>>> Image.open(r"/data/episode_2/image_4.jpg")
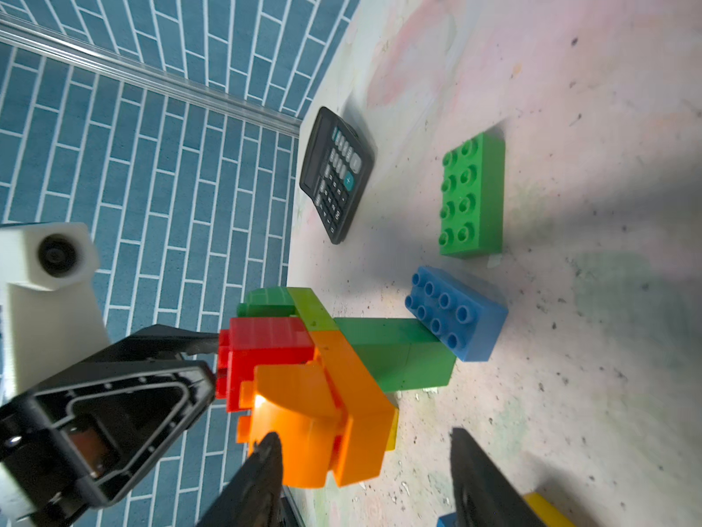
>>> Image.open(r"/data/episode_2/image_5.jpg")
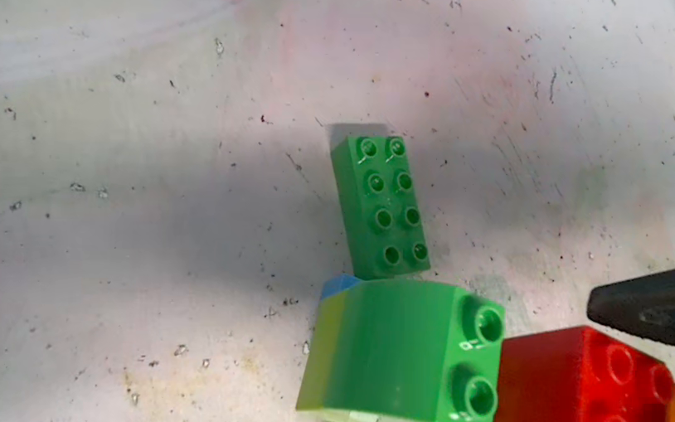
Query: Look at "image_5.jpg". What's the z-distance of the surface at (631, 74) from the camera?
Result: ~41.6 centimeters
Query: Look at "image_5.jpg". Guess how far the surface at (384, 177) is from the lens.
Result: ~25.8 centimeters
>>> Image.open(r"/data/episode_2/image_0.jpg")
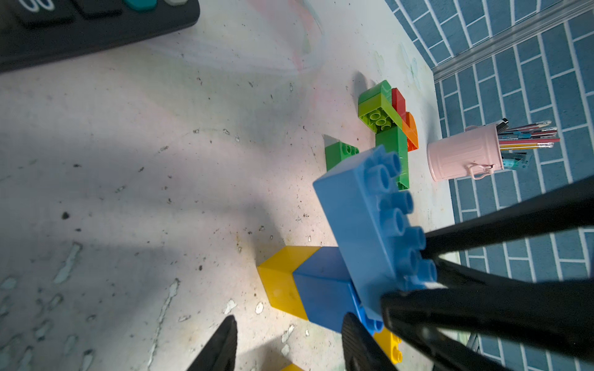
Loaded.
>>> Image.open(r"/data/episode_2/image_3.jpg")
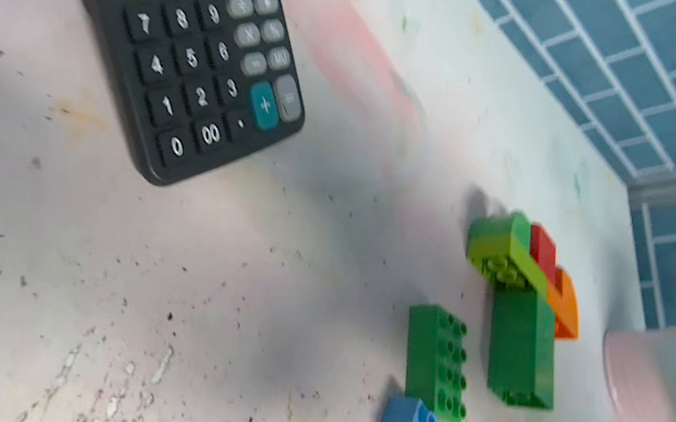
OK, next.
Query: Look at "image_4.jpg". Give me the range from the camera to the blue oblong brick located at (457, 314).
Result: ~16.1 centimeters
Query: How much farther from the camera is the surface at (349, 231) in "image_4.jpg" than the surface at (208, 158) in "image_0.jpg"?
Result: 24.4 centimeters
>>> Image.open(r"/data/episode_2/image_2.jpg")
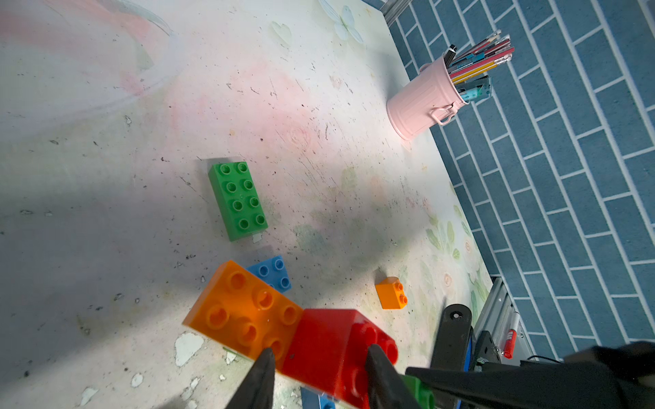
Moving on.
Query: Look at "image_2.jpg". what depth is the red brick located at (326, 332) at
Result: ~9.9 centimeters
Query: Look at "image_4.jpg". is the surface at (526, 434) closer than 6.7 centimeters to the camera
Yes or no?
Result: no
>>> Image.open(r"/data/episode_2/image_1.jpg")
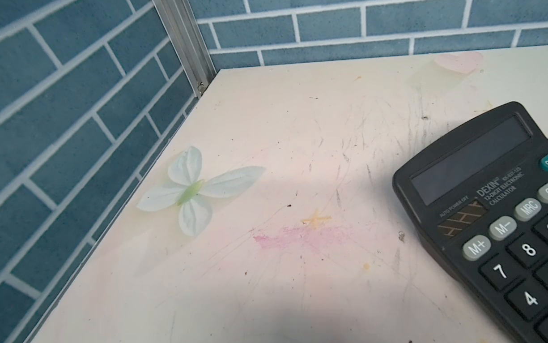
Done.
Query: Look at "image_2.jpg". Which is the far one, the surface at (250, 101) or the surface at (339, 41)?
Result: the surface at (339, 41)
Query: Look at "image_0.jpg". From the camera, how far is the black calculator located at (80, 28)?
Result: ~9.2 centimeters
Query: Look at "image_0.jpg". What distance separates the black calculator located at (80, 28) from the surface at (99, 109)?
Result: ~3.1 centimeters
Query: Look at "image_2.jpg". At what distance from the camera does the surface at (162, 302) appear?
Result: ~17.0 centimeters
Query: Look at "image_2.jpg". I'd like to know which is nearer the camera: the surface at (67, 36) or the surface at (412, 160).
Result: the surface at (67, 36)
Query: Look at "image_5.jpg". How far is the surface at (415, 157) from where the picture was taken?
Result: ~30.0 centimeters
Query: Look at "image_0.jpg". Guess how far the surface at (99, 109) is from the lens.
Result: ~10.3 centimeters
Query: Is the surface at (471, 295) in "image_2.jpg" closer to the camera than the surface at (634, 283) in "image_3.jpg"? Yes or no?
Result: yes
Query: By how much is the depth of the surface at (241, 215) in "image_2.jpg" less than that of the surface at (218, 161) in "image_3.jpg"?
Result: 3.4 centimeters
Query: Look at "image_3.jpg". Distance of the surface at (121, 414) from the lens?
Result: ~19.0 centimeters
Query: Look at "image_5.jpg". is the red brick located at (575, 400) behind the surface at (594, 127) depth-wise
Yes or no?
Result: no
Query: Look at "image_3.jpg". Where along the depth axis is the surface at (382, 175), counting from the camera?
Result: ~37.6 centimeters
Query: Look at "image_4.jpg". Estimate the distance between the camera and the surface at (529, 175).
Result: ~15.8 centimeters
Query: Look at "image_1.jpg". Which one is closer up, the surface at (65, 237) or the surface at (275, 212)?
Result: the surface at (275, 212)
